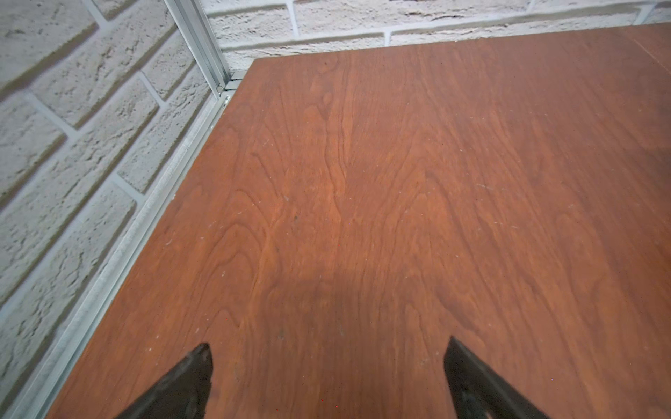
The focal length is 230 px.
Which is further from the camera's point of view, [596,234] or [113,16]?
[113,16]

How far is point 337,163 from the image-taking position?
24.9 centimetres

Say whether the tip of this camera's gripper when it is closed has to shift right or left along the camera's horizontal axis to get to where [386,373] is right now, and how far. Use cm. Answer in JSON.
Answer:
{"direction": "right", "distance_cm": 3.6}

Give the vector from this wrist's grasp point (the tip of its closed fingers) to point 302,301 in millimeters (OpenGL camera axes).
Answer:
(-21, -10, -84)

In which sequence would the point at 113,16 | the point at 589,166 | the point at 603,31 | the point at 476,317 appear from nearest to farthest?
the point at 476,317 < the point at 589,166 < the point at 113,16 < the point at 603,31

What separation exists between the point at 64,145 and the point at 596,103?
1.689 ft

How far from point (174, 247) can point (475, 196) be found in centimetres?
28.1

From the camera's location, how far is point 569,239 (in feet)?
0.564

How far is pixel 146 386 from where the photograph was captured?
166 mm

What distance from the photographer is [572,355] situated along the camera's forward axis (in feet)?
0.450

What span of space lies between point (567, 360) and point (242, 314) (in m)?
0.211

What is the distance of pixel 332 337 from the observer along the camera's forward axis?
0.162 meters

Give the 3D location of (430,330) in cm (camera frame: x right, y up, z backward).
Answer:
(6.6, -7.1, -15.5)

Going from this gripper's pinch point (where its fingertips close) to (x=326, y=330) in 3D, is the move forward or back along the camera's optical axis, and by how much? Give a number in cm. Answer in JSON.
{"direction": "forward", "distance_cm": 7.1}

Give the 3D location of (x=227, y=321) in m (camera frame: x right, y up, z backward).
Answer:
(-0.079, -0.075, -0.180)

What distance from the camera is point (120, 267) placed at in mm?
252

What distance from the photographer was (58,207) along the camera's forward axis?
0.217 metres

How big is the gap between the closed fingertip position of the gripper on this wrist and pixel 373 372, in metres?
0.073

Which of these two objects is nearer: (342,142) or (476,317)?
(476,317)

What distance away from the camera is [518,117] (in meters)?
0.242

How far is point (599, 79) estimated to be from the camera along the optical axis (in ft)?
0.828

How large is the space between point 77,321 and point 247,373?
20.0 cm

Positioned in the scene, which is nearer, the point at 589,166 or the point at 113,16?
the point at 589,166

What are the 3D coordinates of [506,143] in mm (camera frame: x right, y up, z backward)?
(170, 65, -227)

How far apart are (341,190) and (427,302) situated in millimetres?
117

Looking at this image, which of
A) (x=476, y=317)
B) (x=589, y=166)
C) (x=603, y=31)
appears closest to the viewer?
(x=476, y=317)

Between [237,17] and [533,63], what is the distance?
425mm
